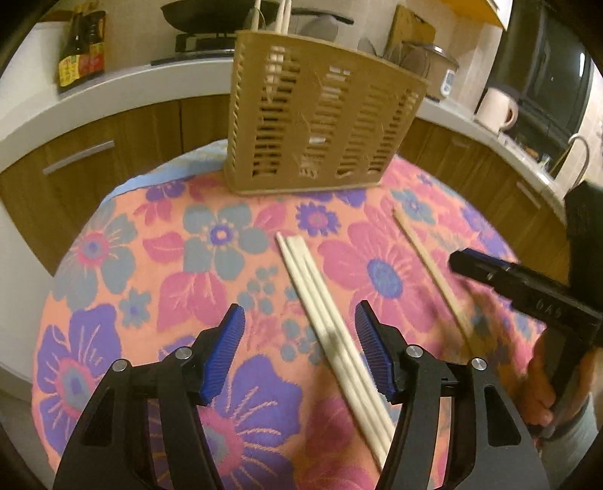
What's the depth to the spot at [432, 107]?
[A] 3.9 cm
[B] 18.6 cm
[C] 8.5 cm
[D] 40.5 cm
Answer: [D]
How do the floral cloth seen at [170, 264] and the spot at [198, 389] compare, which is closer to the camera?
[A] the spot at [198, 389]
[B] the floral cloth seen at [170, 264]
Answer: [A]
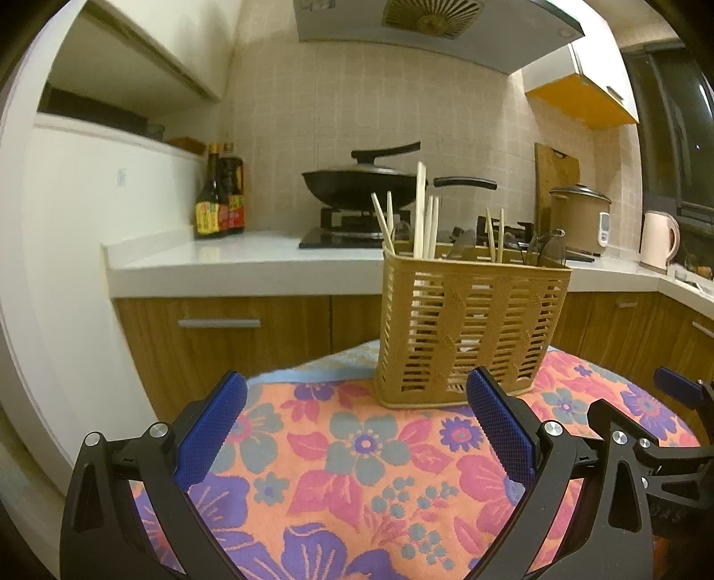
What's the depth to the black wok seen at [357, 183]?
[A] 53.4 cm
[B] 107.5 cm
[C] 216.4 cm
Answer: [A]
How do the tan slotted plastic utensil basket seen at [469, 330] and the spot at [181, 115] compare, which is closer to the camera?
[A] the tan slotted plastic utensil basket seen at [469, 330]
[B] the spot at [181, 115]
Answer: [A]
